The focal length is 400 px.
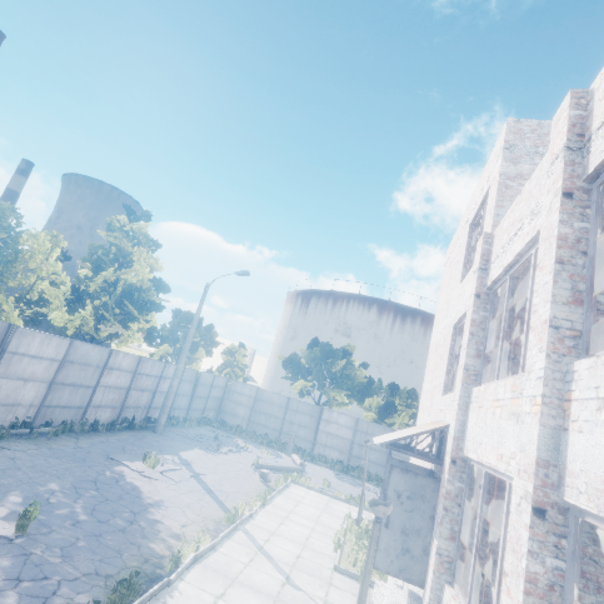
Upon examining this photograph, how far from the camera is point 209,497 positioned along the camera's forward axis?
14764mm

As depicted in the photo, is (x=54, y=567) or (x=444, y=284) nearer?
(x=54, y=567)

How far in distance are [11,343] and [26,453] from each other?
376cm

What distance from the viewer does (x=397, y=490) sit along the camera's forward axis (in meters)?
9.87

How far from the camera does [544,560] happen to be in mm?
4161

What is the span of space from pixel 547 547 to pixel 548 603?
44 centimetres

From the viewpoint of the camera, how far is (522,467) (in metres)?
4.69

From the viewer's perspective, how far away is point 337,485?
2421cm

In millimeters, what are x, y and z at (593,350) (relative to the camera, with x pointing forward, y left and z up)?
(4433, -2967, -472)

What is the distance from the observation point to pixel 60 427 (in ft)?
52.0

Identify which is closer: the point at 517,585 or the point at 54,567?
the point at 517,585

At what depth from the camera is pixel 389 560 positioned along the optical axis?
956 cm

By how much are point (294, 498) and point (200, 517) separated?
6.68 meters

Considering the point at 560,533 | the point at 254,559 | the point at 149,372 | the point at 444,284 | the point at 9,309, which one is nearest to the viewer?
the point at 560,533

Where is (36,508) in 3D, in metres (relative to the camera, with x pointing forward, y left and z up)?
(9.03, 6.02, -4.62)

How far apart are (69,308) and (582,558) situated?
23.0 m

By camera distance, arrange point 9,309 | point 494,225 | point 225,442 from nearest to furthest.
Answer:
point 494,225
point 9,309
point 225,442

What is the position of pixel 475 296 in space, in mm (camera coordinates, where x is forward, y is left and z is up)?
(9277, -3819, 160)

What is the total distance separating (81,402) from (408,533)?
15.1 meters

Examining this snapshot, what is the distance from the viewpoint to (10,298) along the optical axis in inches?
809

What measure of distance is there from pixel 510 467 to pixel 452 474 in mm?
3108

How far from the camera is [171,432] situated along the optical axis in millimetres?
23861

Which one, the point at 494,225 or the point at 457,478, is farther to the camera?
the point at 494,225
